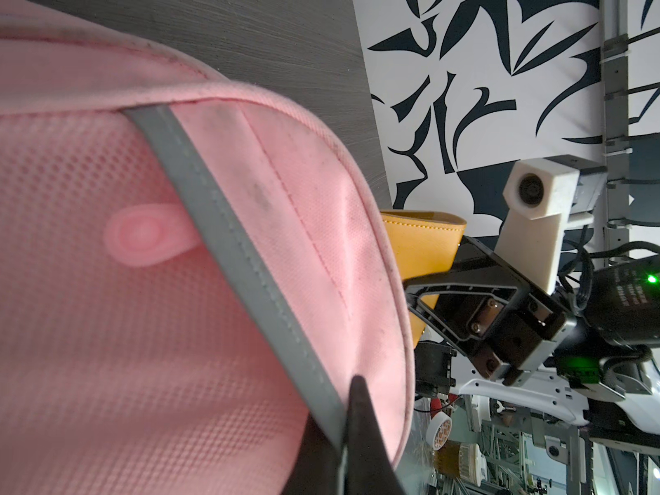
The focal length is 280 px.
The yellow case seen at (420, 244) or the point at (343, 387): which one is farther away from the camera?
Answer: The yellow case seen at (420, 244).
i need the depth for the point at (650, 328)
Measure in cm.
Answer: Approx. 17.7 centimeters.
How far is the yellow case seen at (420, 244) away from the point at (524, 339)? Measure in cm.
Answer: Approx. 9.1 centimeters.
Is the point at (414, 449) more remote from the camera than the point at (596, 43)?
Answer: Yes.
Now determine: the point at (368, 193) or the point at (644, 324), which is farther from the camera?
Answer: The point at (644, 324).
